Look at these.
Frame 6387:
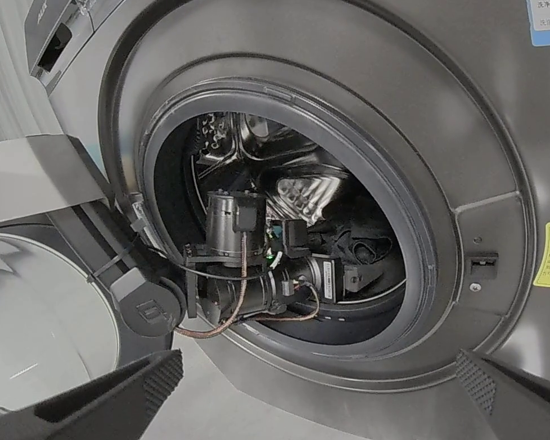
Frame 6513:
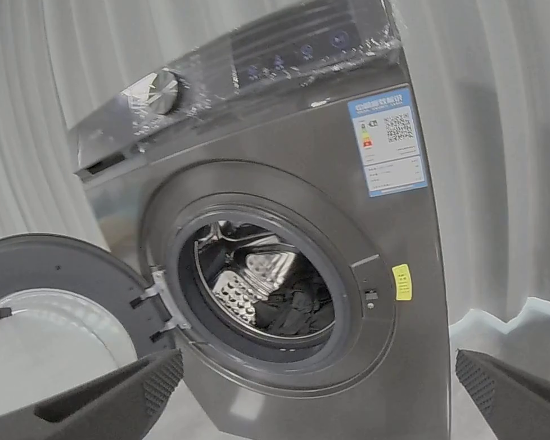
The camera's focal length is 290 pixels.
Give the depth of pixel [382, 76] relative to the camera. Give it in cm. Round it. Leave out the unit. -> 27
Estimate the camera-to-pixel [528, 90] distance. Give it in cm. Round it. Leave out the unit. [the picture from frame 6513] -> 51
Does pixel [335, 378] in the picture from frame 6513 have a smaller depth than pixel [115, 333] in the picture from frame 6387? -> No.
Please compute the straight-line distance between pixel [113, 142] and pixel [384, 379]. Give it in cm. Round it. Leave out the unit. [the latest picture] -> 58
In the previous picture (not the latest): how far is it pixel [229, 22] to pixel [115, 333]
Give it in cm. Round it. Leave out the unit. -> 39
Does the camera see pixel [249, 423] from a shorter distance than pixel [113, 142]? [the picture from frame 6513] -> No.
